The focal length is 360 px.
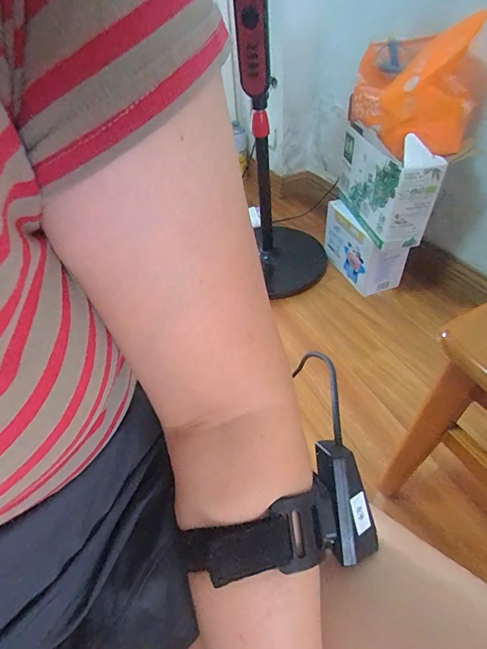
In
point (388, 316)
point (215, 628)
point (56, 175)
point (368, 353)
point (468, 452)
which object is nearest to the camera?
point (56, 175)

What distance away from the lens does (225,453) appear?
0.623 feet

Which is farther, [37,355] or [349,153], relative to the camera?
[349,153]

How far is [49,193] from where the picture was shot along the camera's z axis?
123 mm

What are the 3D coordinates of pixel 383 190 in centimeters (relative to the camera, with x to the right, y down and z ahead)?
(33.7, -32.5, 86.8)

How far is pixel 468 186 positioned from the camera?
3.096 feet

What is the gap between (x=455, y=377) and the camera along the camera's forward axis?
49.6 cm

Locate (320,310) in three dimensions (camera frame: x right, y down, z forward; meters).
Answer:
(0.238, -0.043, 1.113)

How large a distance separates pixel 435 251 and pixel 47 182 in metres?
1.198

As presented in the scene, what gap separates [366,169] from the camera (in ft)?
3.035

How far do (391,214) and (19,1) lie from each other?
0.905m

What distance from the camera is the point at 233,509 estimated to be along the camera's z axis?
0.189m

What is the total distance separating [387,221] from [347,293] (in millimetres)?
291

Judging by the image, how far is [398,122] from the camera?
807mm

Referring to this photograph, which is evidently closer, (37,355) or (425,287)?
(37,355)

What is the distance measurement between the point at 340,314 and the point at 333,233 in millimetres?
288

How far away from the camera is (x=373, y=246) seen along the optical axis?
997 millimetres

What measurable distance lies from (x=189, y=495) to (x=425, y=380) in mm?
824

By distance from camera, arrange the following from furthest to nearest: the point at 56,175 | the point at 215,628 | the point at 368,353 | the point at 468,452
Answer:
the point at 368,353 → the point at 468,452 → the point at 215,628 → the point at 56,175

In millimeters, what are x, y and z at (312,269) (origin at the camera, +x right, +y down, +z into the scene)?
(258, -208, 1352)

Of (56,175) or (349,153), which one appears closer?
(56,175)

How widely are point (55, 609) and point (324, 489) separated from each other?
0.197 meters

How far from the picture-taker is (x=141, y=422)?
0.277 metres
